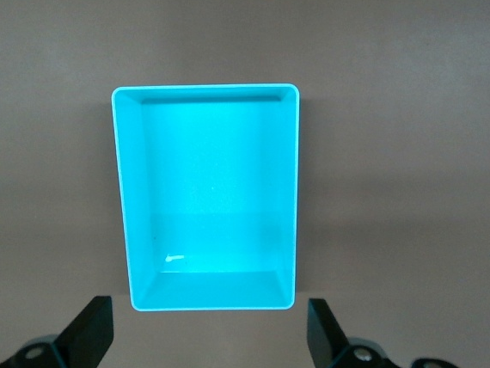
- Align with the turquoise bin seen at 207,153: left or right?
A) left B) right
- A)
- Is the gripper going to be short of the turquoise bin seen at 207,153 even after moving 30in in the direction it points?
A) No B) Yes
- A)
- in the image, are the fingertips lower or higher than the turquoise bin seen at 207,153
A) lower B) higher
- A)
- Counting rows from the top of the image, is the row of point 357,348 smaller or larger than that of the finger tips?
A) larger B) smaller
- A)
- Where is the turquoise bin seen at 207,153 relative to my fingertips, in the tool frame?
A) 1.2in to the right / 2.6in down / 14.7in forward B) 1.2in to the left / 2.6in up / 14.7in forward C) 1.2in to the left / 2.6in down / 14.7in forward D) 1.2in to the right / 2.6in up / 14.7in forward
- B)
